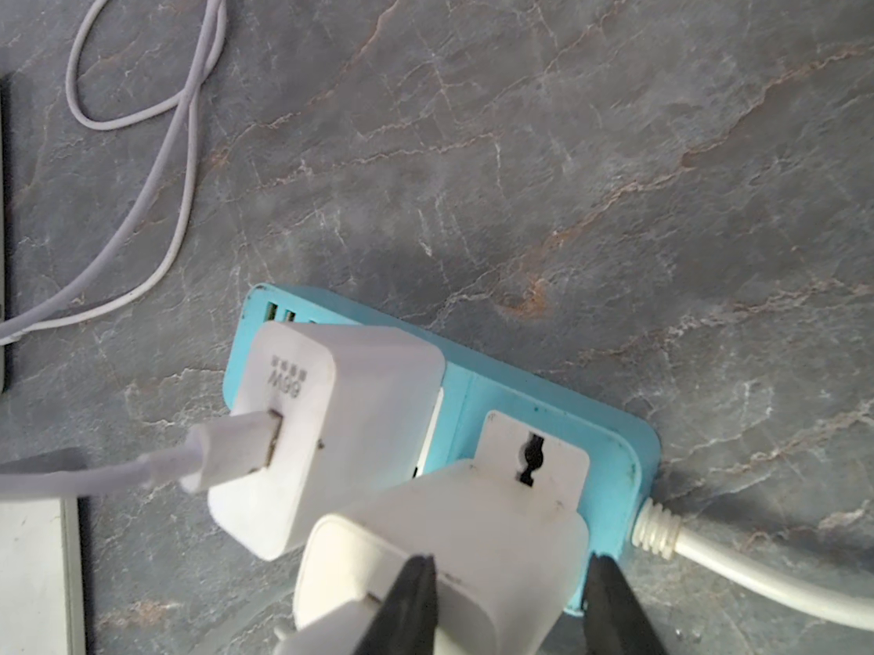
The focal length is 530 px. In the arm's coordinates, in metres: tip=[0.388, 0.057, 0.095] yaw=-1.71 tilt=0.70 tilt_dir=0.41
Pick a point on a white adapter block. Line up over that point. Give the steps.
White adapter block: at (503, 534)
Spot straight below the gripper: (513, 586)
Error right in the image ≈ -0.010 m
Error up in the image ≈ 0.004 m
Image right, in the arm's axes = (cos(yaw), sin(yaw)) = (cos(-1.71), sin(-1.71)) = (-0.139, -0.990)
Image up, in the arm's axes = (-sin(yaw), cos(yaw)) = (0.990, -0.139)
Move = error right × image right + error up × image up = -0.010 × (-0.139, -0.990) + 0.004 × (0.990, -0.139) = (0.005, 0.009) m
Target = tip + move = (0.388, 0.057) + (0.005, 0.009) = (0.393, 0.066) m
Length of the move = √(0.005² + 0.009²) = 0.010 m
Already lined up (within 0.02 m)? 0.010 < 0.02, so yes
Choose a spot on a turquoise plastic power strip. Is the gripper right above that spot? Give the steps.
Turquoise plastic power strip: at (613, 436)
Spot straight below the gripper: (513, 586)
Error right in the image ≈ 0.008 m
Error up in the image ≈ 0.020 m
Image right, in the arm's axes = (cos(yaw), sin(yaw)) = (cos(-1.71), sin(-1.71)) = (-0.139, -0.990)
Image up, in the arm's axes = (-sin(yaw), cos(yaw)) = (0.990, -0.139)
Move = error right × image right + error up × image up = 0.008 × (-0.139, -0.990) + 0.020 × (0.990, -0.139) = (0.019, -0.011) m
Target = tip + move = (0.388, 0.057) + (0.019, -0.011) = (0.407, 0.046) m
Length of the move = √(0.019² + (-0.011)²) = 0.022 m
Lined up (within 0.02 m)? 0.022 ≥ 0.02, so no
